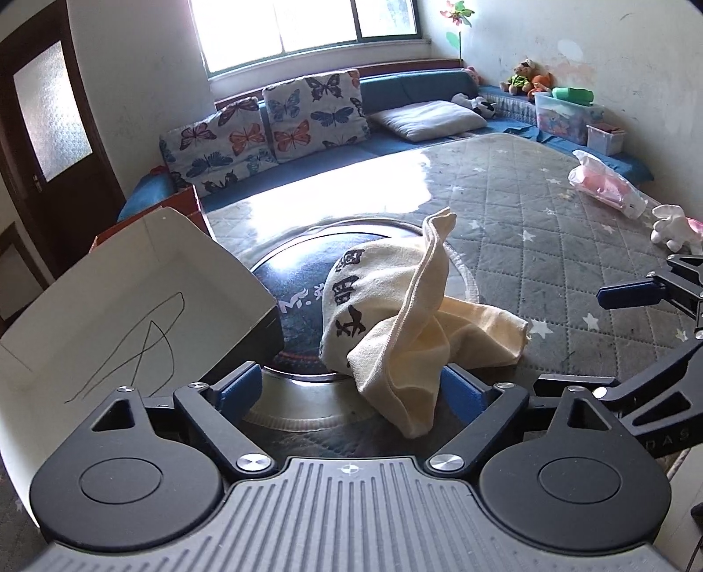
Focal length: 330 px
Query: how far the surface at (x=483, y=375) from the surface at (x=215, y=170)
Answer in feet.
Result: 6
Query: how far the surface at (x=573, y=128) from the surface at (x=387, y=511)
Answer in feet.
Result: 7
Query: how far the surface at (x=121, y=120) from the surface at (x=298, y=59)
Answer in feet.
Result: 5
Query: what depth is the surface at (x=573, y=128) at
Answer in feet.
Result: 5
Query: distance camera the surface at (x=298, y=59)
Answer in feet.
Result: 7
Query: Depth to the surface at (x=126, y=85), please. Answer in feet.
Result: 4
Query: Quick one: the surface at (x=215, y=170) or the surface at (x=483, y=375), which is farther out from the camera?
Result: surface at (x=215, y=170)
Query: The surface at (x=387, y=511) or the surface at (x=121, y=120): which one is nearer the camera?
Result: surface at (x=387, y=511)
